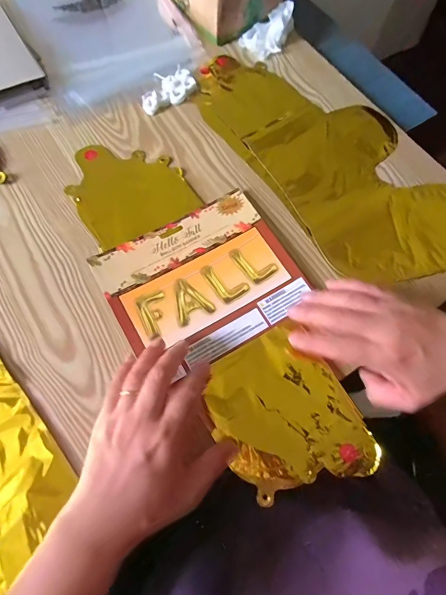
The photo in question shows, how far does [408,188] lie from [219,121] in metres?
0.26

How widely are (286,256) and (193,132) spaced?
0.701 feet

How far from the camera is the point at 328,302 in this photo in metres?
0.31

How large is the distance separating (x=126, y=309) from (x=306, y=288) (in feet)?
0.62

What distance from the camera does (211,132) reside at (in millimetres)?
449

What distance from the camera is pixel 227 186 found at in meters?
0.41

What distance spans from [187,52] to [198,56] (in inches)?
0.68

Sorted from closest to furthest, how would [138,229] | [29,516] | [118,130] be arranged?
[29,516]
[138,229]
[118,130]

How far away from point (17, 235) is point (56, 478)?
25.5 cm

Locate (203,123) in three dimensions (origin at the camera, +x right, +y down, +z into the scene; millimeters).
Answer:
(-26, -232, 456)

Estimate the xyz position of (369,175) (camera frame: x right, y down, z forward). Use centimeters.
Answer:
(18.7, -15.6, 43.8)

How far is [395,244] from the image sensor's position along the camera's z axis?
1.316 ft

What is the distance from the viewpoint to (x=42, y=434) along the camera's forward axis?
30.5cm

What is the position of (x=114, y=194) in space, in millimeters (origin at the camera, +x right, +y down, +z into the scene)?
(-128, -121, 404)

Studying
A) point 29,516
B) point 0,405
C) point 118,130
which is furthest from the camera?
point 118,130

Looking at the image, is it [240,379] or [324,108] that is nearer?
[240,379]

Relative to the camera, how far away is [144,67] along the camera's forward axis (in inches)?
19.15

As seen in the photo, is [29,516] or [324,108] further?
[324,108]

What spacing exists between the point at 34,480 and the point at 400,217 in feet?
1.54

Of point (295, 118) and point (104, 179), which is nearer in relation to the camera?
point (104, 179)

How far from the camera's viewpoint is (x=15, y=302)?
350 millimetres

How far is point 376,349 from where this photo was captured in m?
0.28

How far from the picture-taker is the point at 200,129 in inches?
17.77
